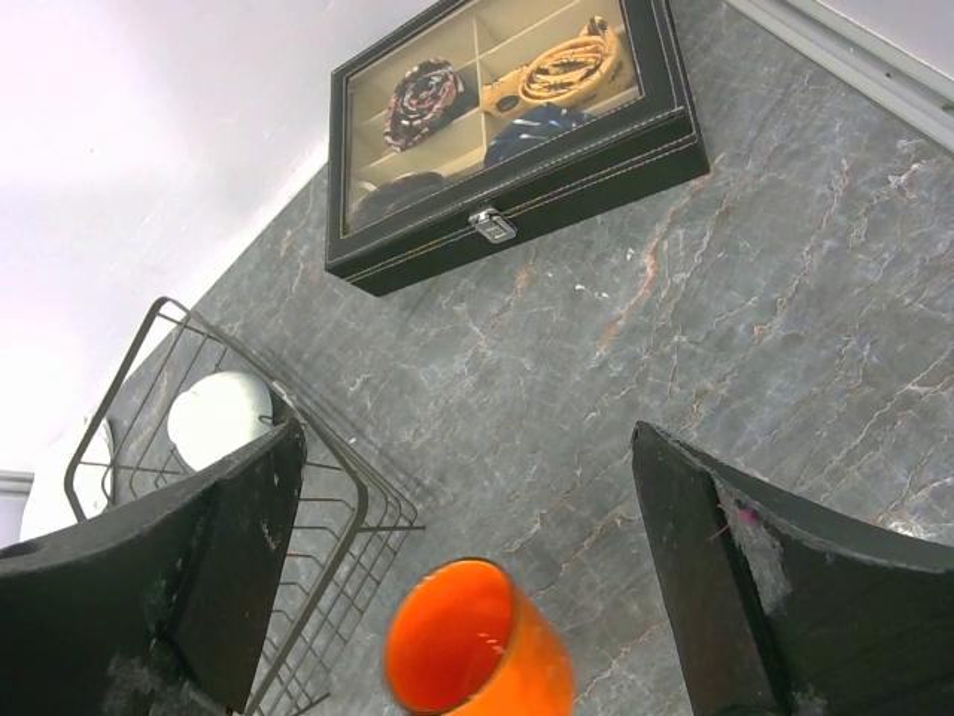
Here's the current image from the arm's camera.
Operator: How far is the orange mug at pixel (471,649) from my fingertips? (in centimetres) Roughly is fine.
Robot: 27cm
